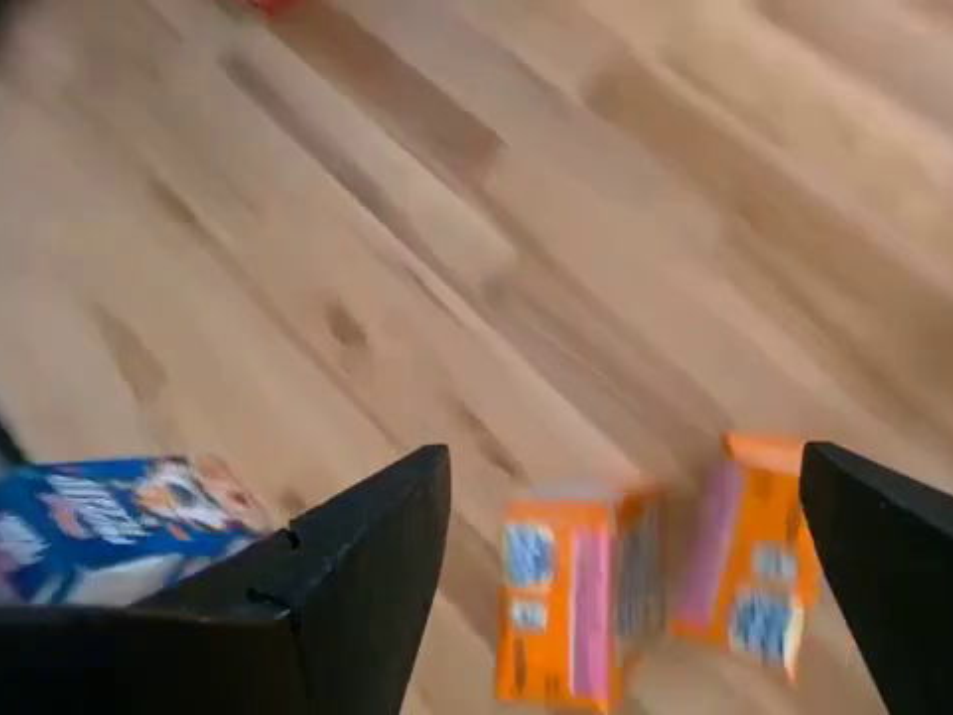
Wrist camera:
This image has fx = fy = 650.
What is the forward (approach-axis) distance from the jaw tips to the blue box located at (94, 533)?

Only counting the approach direction, the blue box located at (94, 533) is forward of the fingertip plane by 170 mm.

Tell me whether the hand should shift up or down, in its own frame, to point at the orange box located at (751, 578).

In the gripper frame, pointing straight at the orange box located at (751, 578) requires the gripper to move down.

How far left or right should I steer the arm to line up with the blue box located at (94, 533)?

Lining my fingers up with the blue box located at (94, 533) takes a sideways move of 250 mm left.

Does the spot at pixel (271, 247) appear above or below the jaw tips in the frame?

In the frame, the spot at pixel (271, 247) is above the jaw tips.

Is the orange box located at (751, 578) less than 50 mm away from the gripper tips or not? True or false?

false

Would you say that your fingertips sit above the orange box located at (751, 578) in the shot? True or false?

True.

